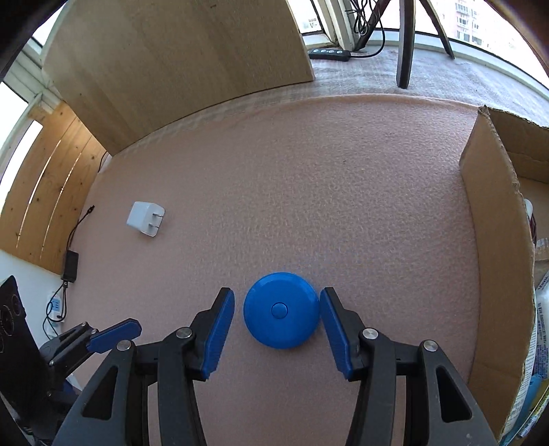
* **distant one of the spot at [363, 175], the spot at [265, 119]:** The spot at [265, 119].
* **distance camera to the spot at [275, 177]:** 7 inches.
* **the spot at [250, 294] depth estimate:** 5 inches.
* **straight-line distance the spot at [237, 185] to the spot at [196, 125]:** 7 inches.
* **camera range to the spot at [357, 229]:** 5 inches.
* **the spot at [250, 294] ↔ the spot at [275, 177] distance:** 4 inches.
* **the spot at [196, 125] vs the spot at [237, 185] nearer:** The spot at [237, 185].
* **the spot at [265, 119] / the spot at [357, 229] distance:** 6 inches.
